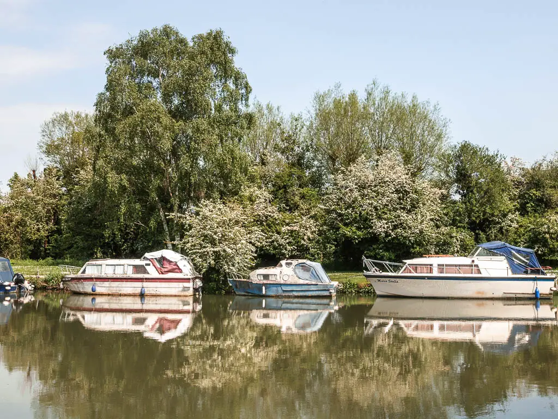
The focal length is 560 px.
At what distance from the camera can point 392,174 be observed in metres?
39.9

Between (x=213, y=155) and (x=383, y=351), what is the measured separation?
2206 centimetres

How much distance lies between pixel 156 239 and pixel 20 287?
30.6 feet

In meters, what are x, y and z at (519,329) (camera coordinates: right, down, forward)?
(9.27, 4.64, 21.77)

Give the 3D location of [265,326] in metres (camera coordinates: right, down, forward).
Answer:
(-0.56, 4.67, 22.55)

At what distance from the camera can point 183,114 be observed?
38.8 meters

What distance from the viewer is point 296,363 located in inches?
624

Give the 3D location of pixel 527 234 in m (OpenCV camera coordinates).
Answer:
(17.81, 1.78, 40.47)

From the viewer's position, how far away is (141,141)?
3641 cm

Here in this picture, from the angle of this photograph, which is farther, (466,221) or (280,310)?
(466,221)

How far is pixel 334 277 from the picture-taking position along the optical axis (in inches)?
1481

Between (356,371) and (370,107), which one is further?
(370,107)

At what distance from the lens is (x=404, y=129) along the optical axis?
47.4 meters

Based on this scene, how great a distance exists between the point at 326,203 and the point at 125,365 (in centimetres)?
2703

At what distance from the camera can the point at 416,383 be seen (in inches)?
544

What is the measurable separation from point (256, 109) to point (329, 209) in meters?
15.8

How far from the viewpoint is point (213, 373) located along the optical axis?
14.6 meters

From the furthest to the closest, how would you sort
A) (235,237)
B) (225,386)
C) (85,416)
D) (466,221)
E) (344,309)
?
(466,221)
(235,237)
(344,309)
(225,386)
(85,416)

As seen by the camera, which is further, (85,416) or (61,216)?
(61,216)

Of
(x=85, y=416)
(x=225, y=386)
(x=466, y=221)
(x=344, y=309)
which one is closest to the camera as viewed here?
(x=85, y=416)

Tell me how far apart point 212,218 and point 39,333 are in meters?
15.6

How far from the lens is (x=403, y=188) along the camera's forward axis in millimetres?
39656

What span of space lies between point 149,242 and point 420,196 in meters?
19.9
